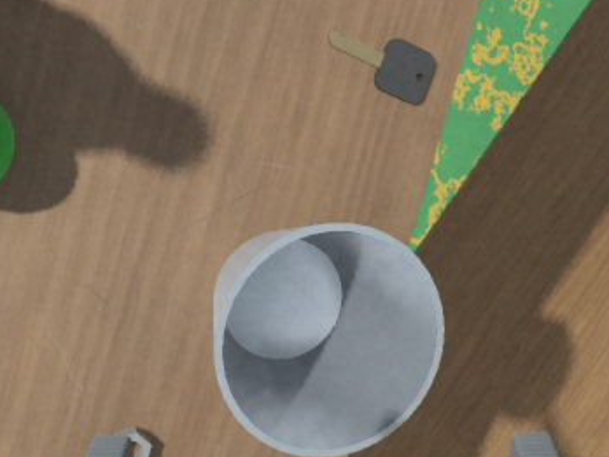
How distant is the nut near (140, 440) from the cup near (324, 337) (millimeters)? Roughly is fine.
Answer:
95 mm.
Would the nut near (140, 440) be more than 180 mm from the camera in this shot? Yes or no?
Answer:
Yes.
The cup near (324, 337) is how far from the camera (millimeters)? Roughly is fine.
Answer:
373 mm.
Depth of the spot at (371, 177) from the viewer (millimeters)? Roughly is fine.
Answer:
373 mm.
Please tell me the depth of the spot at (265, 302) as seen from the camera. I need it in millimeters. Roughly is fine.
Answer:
363 mm.
